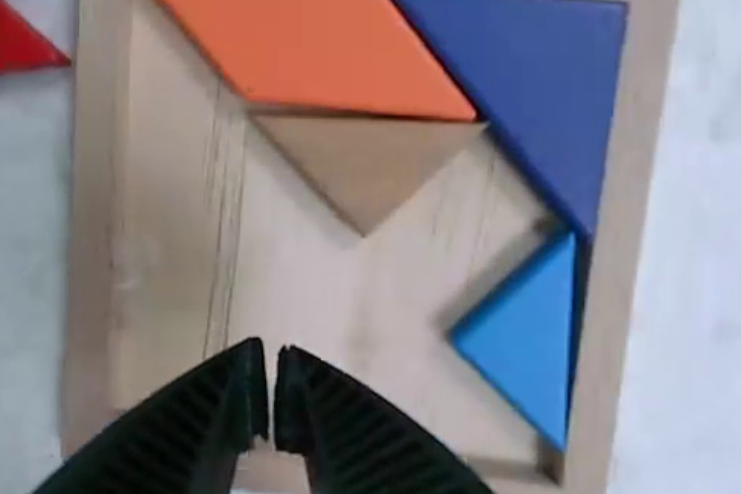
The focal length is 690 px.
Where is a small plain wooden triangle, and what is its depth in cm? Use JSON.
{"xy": [367, 164], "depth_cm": 15.6}
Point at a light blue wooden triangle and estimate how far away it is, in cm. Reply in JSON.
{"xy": [531, 338], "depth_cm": 15.8}
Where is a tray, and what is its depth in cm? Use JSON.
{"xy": [98, 202], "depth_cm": 16.4}
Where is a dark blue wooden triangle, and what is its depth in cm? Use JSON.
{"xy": [540, 67], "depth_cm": 14.5}
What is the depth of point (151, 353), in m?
0.171
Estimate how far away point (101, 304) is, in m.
0.166
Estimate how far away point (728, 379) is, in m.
0.160
